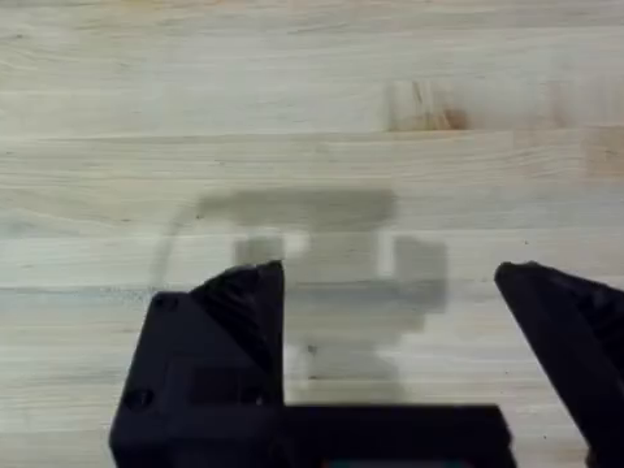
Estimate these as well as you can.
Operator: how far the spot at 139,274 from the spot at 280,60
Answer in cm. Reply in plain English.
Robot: I'd say 23.8 centimeters.
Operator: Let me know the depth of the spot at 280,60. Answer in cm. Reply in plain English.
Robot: Roughly 43.6 centimeters.
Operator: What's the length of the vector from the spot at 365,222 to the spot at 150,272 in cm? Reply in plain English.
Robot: They're about 20.6 centimeters apart.
